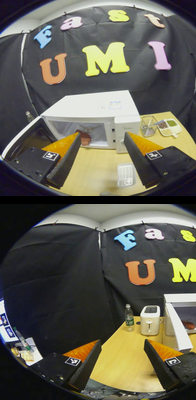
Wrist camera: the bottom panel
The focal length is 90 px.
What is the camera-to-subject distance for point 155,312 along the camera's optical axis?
42.0 cm

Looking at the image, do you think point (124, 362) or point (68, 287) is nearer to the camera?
point (124, 362)

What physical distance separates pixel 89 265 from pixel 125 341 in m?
0.784

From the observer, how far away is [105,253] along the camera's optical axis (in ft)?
2.749

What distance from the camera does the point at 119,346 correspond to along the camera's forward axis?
0.416 m

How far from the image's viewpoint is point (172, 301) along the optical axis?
0.315 m

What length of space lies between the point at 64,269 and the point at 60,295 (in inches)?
9.83

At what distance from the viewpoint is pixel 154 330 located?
40.5 centimetres

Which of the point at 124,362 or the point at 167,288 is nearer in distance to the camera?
the point at 124,362

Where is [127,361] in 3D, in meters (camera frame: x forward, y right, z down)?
(0.293, 0.108, 0.309)

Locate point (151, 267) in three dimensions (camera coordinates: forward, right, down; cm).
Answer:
(66.2, 48.1, -39.4)

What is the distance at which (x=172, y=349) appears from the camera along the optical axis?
6.7cm

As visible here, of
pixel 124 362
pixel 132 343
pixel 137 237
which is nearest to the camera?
pixel 124 362

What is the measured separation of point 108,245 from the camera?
821 mm

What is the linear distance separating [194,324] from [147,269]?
0.694 m

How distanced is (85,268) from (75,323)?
1.894 ft

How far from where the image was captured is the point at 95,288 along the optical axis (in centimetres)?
84.5

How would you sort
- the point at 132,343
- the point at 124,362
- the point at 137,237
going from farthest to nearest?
the point at 137,237
the point at 132,343
the point at 124,362

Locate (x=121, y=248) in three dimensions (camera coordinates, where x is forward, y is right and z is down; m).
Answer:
(0.775, 0.202, -0.667)

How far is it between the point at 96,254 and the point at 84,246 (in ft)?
0.586

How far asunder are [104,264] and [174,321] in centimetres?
87.1

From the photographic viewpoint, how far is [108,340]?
0.494 metres

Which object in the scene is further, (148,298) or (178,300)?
(148,298)
